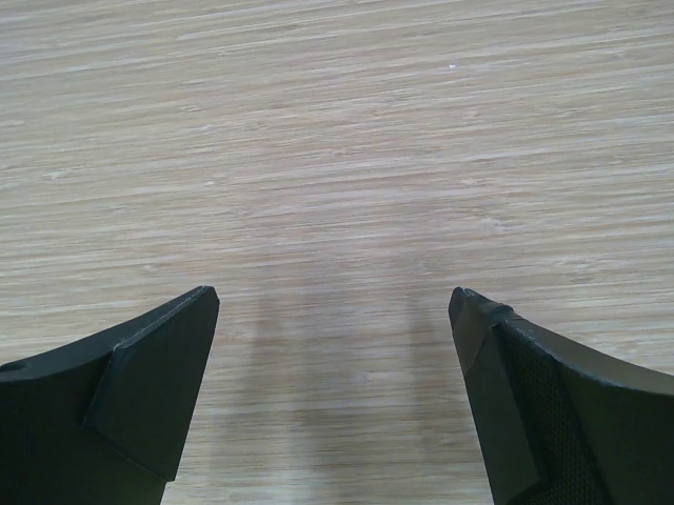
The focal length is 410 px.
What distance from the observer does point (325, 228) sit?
8.47 inches

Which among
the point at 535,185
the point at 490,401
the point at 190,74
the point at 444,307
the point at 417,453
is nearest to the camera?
the point at 490,401

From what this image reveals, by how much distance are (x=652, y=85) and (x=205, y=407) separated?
0.955 ft

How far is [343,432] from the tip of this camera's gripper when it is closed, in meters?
0.06

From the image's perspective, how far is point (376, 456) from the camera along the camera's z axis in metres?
0.17

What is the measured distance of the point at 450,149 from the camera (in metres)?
0.23

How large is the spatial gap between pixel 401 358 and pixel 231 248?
0.10m

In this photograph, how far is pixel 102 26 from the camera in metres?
0.31

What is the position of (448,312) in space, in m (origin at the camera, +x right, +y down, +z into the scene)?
(0.051, 0.028, 0.190)

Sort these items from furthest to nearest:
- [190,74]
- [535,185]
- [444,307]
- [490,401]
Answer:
[190,74] → [535,185] → [444,307] → [490,401]

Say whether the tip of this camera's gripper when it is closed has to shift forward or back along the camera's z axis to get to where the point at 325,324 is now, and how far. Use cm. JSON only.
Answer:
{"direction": "forward", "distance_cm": 4.5}

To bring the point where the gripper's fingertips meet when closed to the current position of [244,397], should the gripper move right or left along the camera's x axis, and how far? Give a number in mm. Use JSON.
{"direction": "left", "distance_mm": 39}

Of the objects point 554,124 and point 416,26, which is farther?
point 416,26

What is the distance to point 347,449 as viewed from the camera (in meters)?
0.17

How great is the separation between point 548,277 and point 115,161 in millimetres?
251

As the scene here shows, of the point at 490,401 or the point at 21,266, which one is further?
the point at 21,266

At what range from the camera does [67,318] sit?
8.31 inches

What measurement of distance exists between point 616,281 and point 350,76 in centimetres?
18.6

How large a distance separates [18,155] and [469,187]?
0.28m

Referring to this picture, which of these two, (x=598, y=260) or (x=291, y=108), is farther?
(x=291, y=108)

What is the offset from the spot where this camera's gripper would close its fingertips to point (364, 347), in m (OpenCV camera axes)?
(0.015, 0.026, 0.039)

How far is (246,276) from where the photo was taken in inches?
8.24

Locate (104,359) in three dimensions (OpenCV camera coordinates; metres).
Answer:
(-0.048, 0.022, 0.084)

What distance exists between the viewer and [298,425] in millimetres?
178

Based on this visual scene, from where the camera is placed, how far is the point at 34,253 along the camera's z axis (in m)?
0.23

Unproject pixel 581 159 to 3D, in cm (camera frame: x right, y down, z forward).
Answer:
(12.8, -4.9, 21.5)

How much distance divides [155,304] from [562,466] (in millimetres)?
189
